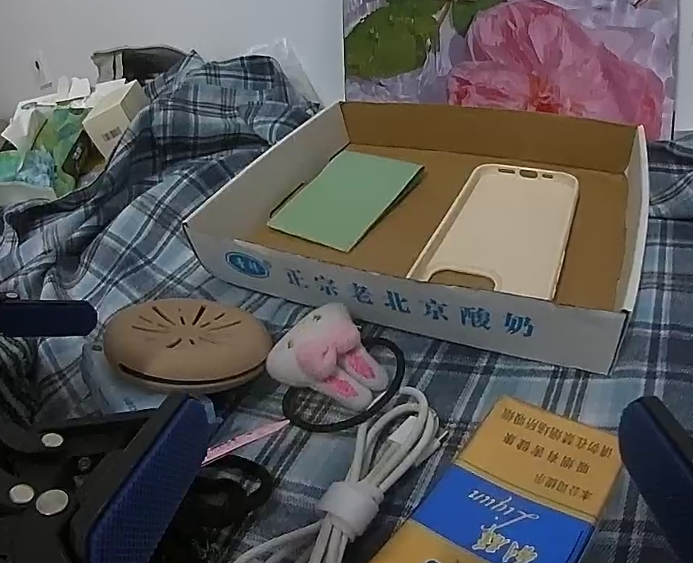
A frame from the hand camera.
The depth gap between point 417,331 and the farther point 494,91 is 13.2 centimeters.
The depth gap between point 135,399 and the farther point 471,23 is 15.9 centimeters.
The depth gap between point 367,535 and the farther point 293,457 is 3.4 centimeters.
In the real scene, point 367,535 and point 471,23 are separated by 36.1 centimeters, point to point.
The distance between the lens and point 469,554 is 12.7 centimeters.
